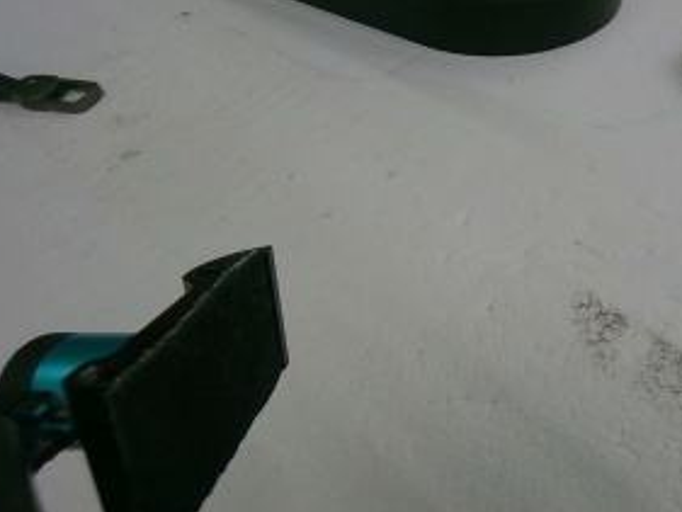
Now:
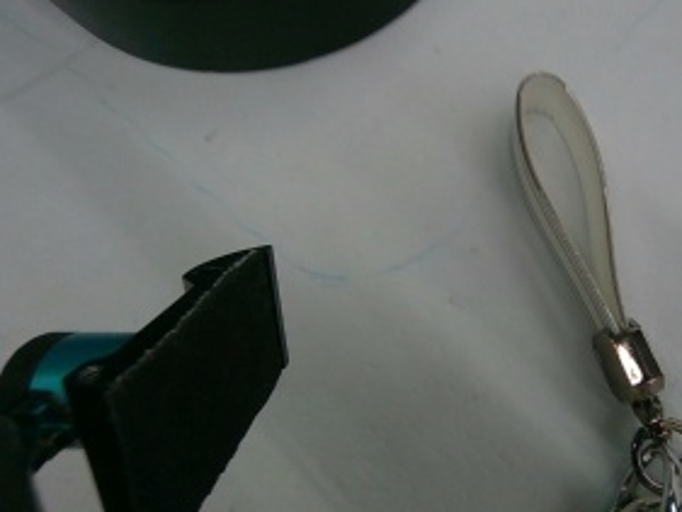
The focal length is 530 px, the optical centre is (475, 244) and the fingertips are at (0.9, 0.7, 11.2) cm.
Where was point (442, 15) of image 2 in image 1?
[627, 24]
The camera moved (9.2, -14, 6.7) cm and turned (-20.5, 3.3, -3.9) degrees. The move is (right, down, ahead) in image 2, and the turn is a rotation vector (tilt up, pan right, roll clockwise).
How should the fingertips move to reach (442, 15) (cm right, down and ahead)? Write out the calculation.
In image 1: (627, 24)
Lens distortion: small
With the camera's turn undone = (627, 24) rotated by (20.5, -3.3, 3.9) degrees = (654, -229)
Shift in y = -229 - 15 = -244 px
Pixels from centre = -229 - 244 = -473 px
Depth = (focal length · move down - pixels from centre · move ahead) / shift = (530 · (-14) - (-473) · 6.7) / (-244) = (-7420 - (-3169.1)) / (-244) = -4250.9 / (-244) = 17.4 cm
Right of the camera = (x - centre x) · depth / focal length = (442 - 475) · 17.4 / 530 = -1.1 cm
Down from the camera = (y - centre y) · depth / focal length = (15 - 244) · 17.4 / 530 = -7.5 cm
From the fingertips = (right, down, depth) - fingertips = (-1.1, -7.5, 17.4) - (0.9, 0.7, 11.2) = (-2.0, -8.2, 6.2) cm
Would the fingertips close on that exact spot? no
